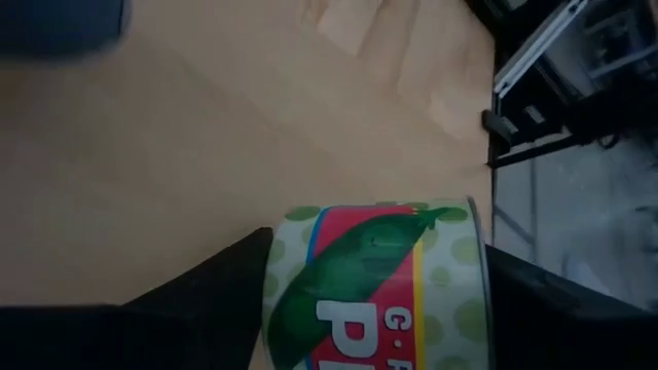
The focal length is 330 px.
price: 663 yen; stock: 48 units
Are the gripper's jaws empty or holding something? holding something
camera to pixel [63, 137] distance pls 11.3 cm
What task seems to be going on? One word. grasping
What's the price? 663 yen
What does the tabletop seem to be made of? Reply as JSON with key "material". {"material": "wood"}
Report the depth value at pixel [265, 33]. 17.7 cm
